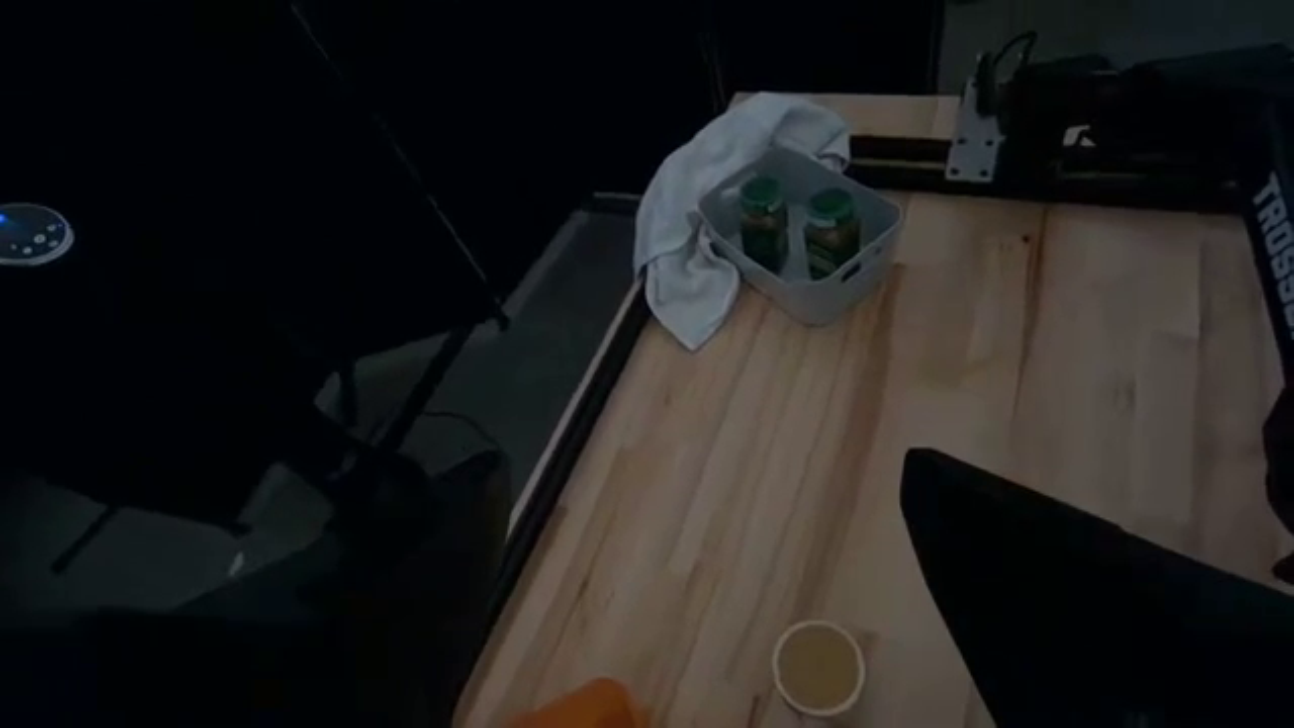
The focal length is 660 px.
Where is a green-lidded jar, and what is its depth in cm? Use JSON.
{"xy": [834, 219], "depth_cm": 64.9}
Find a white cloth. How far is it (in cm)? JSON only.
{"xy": [694, 280], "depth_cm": 76.3}
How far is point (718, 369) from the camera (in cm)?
70.7
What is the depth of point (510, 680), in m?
0.572
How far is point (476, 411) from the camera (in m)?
1.891
